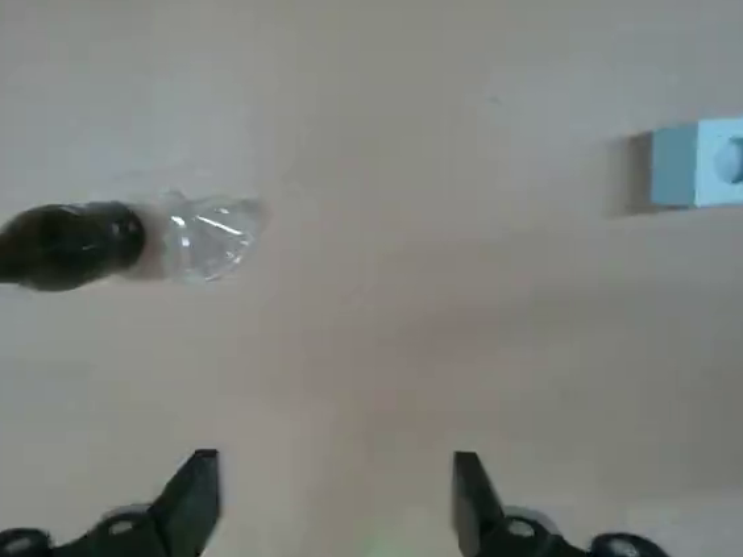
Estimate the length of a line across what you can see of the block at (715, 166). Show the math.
Actual size ≈ 8.9 cm
Endpoints: (713, 120), (718, 205)
Apparent size = √((718 - 713)² + (205 - 120)²) = 85 px
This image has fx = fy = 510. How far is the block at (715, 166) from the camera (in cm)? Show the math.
Depth = focal length × actual size / apparent size = 510 × 8.9 / 85 = 53.4 cm
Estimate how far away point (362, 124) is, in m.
0.602
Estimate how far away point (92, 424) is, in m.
0.672
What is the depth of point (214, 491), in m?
0.145
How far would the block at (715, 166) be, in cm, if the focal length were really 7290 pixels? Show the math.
Depth = focal length × actual size / apparent size = 7290 × 8.9 / 85 = 763.3 cm
